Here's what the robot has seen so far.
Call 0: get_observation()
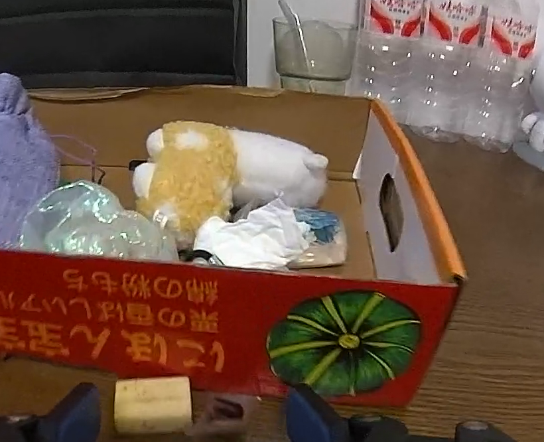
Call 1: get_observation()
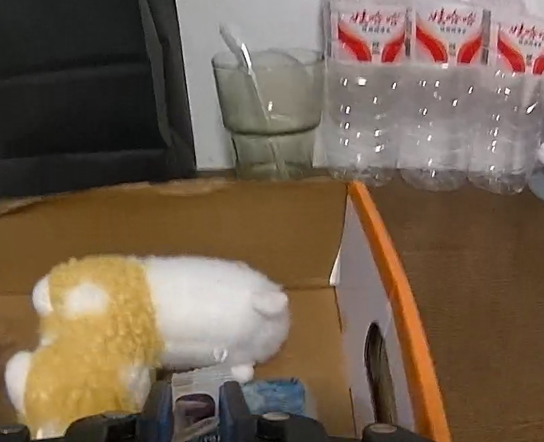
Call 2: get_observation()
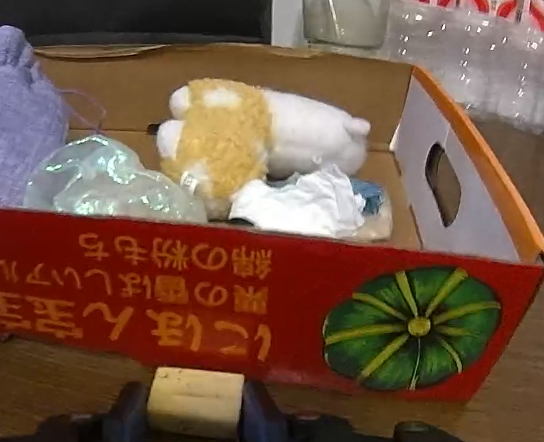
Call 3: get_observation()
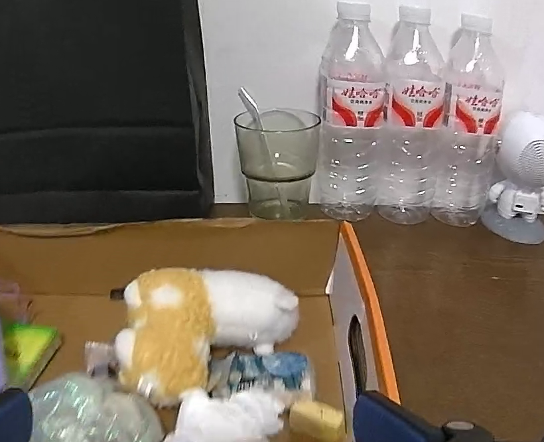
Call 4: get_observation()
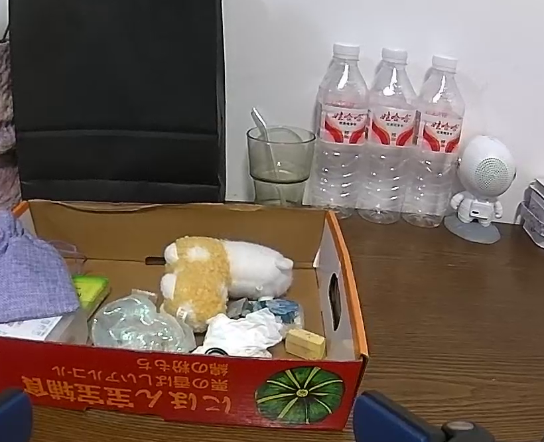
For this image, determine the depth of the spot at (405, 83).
Approximately 59.2 cm.
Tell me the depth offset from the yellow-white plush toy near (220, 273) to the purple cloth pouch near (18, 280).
My estimate is -7.1 cm.
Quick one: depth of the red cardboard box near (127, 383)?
The depth is 30.7 cm.
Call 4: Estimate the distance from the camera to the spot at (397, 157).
61.7 cm or so.
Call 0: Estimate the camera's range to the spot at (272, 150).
About 32.2 cm.
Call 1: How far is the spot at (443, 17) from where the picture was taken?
The camera is 33.0 cm from the spot at (443, 17).
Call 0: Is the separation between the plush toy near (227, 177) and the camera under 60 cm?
Yes
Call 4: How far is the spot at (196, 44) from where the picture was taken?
It's roughly 50.0 cm from the lens.
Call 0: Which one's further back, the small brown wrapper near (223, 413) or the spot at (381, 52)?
The spot at (381, 52) is deeper.
